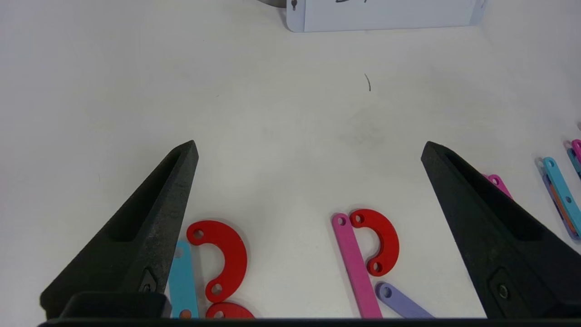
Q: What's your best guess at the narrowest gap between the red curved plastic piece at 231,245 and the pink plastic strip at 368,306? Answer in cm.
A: 9.1 cm
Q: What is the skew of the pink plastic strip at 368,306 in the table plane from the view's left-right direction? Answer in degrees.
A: 74 degrees
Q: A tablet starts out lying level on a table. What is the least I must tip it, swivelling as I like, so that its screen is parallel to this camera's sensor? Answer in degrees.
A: 25 degrees
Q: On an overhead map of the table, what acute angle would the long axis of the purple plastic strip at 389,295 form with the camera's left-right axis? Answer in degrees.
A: 33 degrees
